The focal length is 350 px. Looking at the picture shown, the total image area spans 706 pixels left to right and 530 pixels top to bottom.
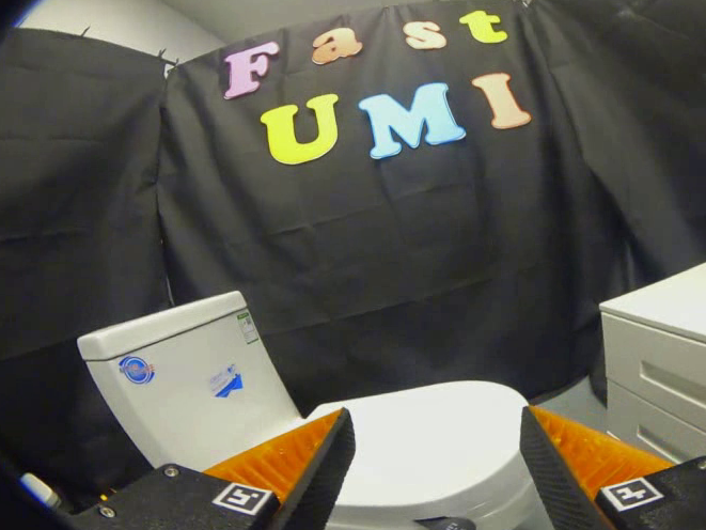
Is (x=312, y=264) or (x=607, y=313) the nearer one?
(x=607, y=313)

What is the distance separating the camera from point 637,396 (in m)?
0.28

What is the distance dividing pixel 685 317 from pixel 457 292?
37.32 inches

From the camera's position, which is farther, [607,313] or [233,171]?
[233,171]

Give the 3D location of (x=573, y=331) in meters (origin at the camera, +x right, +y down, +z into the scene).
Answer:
(0.809, 0.295, 1.100)

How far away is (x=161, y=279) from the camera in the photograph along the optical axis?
121.9 cm

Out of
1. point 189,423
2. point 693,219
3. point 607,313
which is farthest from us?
point 693,219

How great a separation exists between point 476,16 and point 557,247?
130.4cm

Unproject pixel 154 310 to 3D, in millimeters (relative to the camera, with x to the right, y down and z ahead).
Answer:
(-759, 183, 1153)

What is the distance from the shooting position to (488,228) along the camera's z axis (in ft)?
3.78

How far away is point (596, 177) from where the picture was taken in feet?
3.25

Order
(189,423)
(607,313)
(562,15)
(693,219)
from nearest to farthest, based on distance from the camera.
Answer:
1. (607,313)
2. (189,423)
3. (693,219)
4. (562,15)

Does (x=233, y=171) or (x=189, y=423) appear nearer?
(x=189, y=423)

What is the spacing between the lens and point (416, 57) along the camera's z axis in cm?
121.3

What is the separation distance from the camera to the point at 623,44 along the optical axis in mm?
682

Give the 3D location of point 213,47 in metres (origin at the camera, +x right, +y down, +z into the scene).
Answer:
(-0.920, -1.381, 1.519)

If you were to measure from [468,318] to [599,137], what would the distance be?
882mm

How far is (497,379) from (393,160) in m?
0.99

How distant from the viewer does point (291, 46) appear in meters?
1.27

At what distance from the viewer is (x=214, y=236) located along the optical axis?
125.0 centimetres

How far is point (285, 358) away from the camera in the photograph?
121.4cm

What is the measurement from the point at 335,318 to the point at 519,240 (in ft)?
2.36

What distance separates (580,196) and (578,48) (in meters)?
0.72
